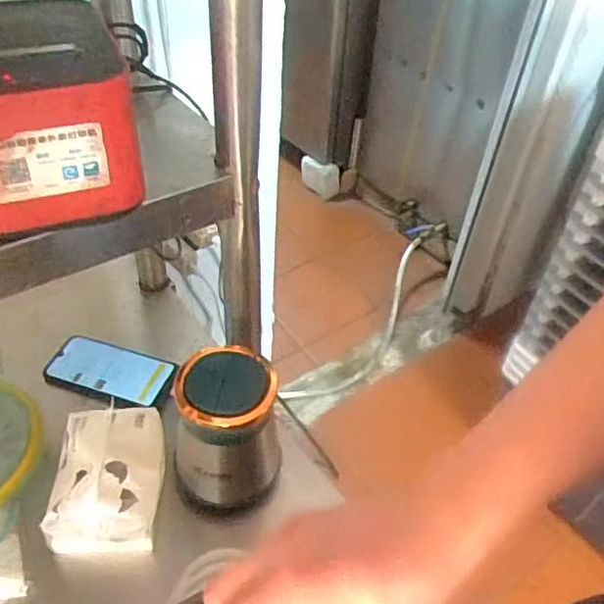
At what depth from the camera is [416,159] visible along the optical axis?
202.0 cm

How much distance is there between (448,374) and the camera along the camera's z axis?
1.797 metres

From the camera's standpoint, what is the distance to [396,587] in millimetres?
302

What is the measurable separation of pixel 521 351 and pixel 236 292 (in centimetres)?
95.1

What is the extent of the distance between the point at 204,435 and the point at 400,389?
4.150 feet

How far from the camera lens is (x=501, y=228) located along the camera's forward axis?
172.2 centimetres

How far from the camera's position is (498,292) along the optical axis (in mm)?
1883

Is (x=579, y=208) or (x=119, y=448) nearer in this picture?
(x=119, y=448)

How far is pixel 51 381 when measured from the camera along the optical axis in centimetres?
67.7

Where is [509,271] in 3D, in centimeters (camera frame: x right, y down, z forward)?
(62.4, -9.3, 183.1)

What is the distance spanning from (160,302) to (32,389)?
20.1 cm

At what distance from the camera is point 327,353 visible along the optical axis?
1.817m

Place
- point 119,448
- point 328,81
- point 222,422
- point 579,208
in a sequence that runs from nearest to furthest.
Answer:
1. point 222,422
2. point 119,448
3. point 579,208
4. point 328,81

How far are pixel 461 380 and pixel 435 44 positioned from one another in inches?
39.32

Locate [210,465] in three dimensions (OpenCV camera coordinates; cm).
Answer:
(-8.1, 14.5, 53.9)

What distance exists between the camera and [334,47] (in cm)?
209.2

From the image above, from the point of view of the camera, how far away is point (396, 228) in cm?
218.7

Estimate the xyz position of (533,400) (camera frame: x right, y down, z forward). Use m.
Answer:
(0.126, 0.054, 0.331)

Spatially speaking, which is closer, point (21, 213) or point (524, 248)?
point (21, 213)

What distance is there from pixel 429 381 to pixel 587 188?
815 mm

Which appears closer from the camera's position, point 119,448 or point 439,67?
point 119,448

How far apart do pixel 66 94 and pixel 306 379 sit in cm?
136.8

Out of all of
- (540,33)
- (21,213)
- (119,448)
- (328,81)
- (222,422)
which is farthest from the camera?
(328,81)
